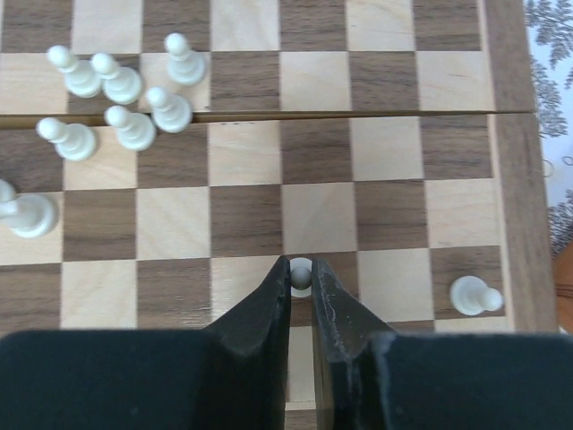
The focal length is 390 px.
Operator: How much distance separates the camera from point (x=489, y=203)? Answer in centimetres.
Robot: 16.3
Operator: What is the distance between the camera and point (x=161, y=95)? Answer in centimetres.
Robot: 14.9
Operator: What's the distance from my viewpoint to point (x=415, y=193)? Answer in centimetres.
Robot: 16.4
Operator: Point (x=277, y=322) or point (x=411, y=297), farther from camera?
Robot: point (x=411, y=297)
